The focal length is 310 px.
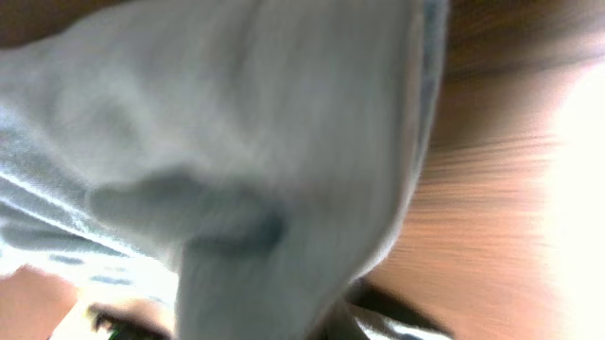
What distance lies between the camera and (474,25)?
0.039 m

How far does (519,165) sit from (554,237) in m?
0.019

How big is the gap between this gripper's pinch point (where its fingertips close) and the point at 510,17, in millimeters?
83

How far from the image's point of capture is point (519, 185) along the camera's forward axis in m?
0.050

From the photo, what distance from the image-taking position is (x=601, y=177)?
4.6 cm

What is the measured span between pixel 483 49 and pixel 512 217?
3.2 centimetres

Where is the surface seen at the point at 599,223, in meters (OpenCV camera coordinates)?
(0.051, 0.009, 0.052)

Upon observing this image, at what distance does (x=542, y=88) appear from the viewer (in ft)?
0.133

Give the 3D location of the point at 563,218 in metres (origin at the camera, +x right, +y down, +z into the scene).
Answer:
(0.045, 0.008, 0.051)

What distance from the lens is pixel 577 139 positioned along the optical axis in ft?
0.144

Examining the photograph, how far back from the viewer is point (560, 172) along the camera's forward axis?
4.7 cm

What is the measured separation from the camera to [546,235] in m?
0.055

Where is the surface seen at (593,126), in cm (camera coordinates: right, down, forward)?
(4.0, -0.6, 4.2)

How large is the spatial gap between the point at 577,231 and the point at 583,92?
0.027 meters

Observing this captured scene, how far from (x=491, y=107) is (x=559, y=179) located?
0.017m

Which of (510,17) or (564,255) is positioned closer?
(510,17)

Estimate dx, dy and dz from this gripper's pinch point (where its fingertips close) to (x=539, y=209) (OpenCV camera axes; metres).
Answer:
(0.041, -0.028, -0.043)

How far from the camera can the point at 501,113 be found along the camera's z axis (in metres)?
0.043

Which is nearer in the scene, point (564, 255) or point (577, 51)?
point (577, 51)

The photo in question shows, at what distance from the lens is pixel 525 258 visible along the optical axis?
0.200ft
